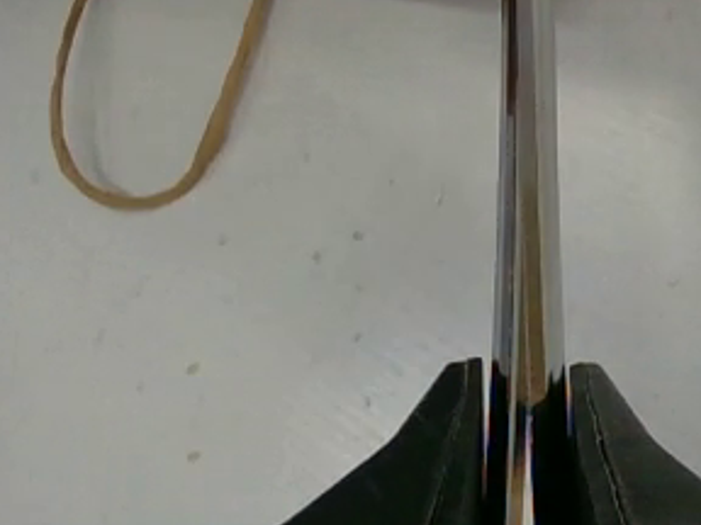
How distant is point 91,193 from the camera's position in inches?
14.15

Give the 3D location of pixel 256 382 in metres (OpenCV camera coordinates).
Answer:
(-0.028, 0.038, 0.317)

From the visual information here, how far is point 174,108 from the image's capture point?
348 millimetres

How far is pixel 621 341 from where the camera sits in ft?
0.860

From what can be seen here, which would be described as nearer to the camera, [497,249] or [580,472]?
[580,472]

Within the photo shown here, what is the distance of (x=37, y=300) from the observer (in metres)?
0.363

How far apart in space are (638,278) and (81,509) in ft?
0.661

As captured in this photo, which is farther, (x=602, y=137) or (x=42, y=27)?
(x=42, y=27)

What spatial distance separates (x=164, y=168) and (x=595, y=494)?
274mm

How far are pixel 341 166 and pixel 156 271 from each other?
75 mm

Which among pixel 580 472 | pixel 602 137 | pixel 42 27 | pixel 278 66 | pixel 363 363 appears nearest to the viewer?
pixel 580 472

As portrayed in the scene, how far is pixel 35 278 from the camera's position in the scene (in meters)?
0.366

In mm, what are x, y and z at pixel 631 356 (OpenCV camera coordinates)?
(78, 26, 260)

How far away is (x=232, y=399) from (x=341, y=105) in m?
0.101

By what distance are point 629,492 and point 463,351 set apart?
0.637ft

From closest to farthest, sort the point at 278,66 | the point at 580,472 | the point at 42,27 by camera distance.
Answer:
the point at 580,472 → the point at 278,66 → the point at 42,27

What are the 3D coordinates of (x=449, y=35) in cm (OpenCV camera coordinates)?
(3.1, -7.2, 30.1)

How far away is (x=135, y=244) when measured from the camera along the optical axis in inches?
13.67

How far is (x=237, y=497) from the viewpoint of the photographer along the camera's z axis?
1.030 ft

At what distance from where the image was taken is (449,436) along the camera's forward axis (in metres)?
0.110

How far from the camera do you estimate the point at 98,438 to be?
34.2 centimetres

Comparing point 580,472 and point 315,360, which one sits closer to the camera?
point 580,472

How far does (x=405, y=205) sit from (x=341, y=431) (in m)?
0.072
